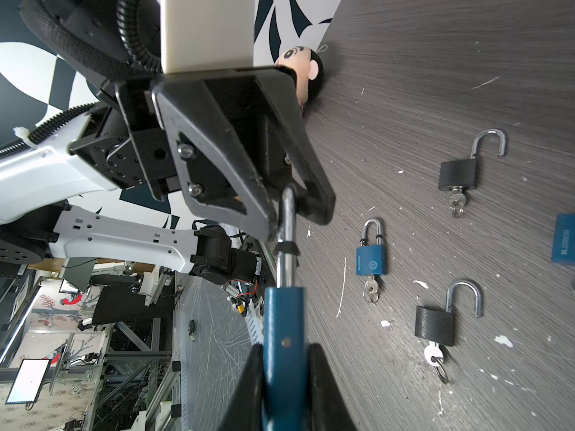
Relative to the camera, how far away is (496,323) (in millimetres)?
205

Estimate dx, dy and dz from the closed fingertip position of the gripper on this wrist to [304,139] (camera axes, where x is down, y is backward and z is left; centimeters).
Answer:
(-8.3, -1.5, -0.9)

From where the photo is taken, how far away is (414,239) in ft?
0.918

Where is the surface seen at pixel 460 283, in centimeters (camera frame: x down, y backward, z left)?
(6.0, -22.7, -16.2)

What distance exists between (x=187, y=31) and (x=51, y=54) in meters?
0.594

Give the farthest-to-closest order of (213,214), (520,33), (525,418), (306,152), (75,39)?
(520,33), (525,418), (75,39), (213,214), (306,152)

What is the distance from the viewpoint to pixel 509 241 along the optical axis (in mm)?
213

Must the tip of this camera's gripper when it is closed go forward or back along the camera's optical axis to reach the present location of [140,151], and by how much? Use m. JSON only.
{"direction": "forward", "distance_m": 0.031}

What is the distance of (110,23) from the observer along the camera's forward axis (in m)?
0.146

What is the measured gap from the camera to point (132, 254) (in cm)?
39.3

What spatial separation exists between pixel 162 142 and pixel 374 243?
274mm

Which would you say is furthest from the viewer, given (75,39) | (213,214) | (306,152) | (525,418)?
(525,418)

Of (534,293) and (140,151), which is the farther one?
(534,293)

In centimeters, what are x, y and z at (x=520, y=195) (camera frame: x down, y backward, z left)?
(-1.7, -21.6, -20.6)

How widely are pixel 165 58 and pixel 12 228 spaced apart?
0.362m

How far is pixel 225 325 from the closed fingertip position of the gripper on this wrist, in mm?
539

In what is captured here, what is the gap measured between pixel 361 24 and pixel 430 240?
0.425 meters

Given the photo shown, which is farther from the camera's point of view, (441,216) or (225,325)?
(225,325)

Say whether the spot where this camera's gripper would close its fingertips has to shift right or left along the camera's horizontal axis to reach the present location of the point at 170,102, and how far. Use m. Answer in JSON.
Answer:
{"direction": "left", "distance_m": 0.048}

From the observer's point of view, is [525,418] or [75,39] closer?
[75,39]

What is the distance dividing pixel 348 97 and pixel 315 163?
399 mm

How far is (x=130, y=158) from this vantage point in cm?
21.5

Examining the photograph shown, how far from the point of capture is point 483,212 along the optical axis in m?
0.234

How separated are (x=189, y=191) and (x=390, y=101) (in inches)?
13.52

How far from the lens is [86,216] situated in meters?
0.365

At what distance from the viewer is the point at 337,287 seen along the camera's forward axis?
351 mm

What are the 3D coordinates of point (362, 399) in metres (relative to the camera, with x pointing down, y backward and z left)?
(0.200, -0.277, -0.086)
